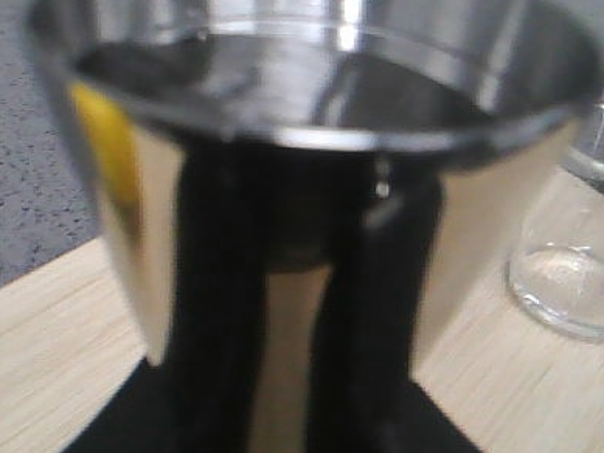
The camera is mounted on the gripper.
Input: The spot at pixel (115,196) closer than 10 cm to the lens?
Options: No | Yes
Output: Yes
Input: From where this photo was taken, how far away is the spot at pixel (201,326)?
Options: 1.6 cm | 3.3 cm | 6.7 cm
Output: 6.7 cm
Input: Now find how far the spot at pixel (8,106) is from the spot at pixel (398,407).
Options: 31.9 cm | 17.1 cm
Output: 31.9 cm
